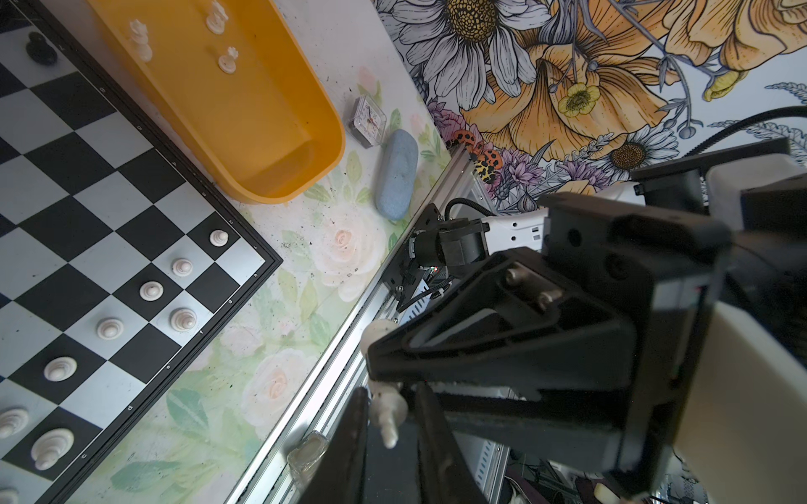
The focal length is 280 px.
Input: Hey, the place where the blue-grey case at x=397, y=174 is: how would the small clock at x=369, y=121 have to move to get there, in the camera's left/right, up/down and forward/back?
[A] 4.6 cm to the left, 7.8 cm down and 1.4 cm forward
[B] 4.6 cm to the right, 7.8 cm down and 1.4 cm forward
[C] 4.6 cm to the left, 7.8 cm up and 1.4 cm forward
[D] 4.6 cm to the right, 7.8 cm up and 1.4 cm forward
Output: [B]
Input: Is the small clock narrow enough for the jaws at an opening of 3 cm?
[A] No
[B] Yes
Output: [A]
